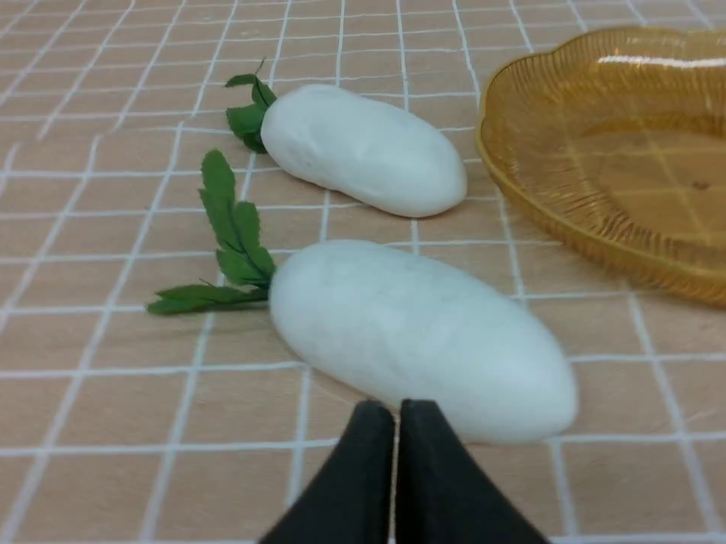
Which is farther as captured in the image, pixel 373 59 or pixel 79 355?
pixel 373 59

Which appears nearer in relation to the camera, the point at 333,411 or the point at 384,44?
the point at 333,411

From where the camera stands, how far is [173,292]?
0.31 m

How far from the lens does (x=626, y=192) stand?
36.8 centimetres

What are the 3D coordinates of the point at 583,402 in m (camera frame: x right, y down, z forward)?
(0.087, 0.051, 0.266)

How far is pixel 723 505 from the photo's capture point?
231mm

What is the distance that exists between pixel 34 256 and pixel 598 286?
11.02 inches

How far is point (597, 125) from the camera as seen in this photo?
1.376ft

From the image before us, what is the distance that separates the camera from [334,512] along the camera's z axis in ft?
0.26

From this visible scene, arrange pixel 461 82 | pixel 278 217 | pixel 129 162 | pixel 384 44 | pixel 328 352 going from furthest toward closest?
pixel 384 44 > pixel 461 82 > pixel 129 162 > pixel 278 217 > pixel 328 352

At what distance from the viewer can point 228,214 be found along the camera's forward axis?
0.967ft

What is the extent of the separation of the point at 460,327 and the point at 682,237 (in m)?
0.17

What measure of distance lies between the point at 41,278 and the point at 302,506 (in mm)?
301

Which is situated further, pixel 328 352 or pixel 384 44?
pixel 384 44

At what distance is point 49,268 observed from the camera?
34.6cm

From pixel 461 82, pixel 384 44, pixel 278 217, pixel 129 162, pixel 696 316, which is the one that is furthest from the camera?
pixel 384 44

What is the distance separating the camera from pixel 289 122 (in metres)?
0.36

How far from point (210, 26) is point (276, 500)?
1.532ft

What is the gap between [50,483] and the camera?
0.25 metres

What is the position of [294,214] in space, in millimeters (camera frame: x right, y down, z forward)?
(-37, -31, 372)

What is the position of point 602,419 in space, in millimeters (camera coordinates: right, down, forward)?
(92, 57, 259)

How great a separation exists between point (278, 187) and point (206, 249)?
65 mm

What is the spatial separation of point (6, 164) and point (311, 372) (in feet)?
0.87
